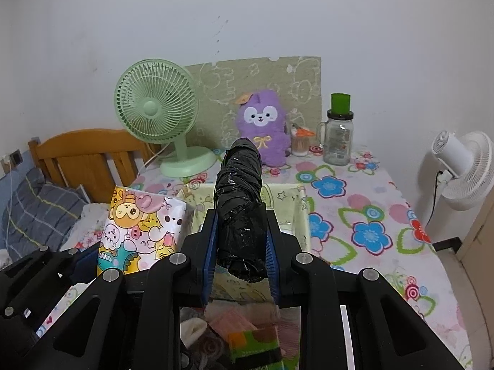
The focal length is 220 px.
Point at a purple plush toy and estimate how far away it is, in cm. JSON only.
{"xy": [263, 127], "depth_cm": 57.2}
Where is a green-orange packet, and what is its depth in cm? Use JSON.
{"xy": [256, 348], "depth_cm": 16.6}
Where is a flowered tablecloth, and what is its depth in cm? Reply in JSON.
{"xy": [370, 231], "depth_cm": 33.3}
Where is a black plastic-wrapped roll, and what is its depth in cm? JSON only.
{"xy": [241, 209], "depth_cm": 10.3}
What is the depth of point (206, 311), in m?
0.237
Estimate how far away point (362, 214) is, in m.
0.375
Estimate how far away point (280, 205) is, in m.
0.344
